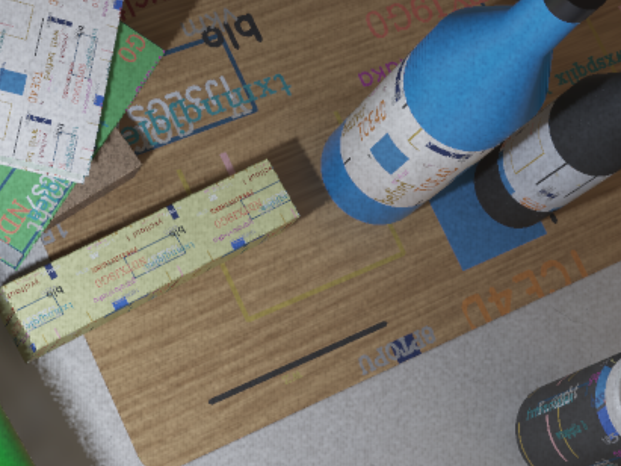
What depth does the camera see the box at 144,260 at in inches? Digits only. 36.8
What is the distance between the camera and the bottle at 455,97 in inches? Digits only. 33.7
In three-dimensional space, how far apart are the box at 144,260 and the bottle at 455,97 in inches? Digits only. 8.5
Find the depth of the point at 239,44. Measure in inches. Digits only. 41.0
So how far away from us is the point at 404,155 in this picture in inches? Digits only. 36.5
